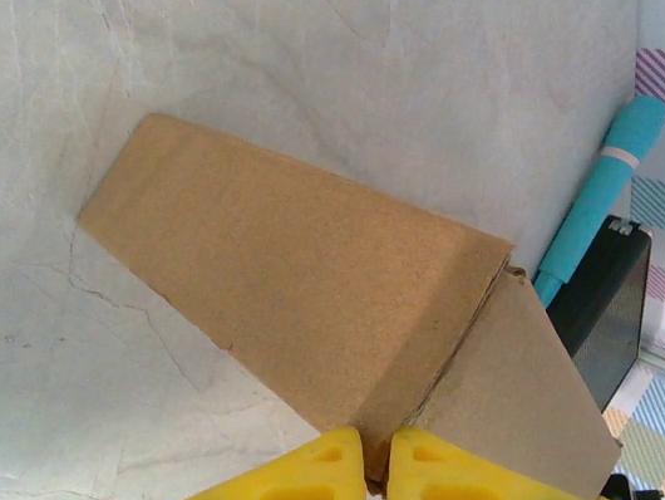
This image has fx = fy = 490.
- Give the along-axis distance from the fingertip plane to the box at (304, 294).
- Around 3.1 cm
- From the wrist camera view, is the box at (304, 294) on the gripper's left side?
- Yes
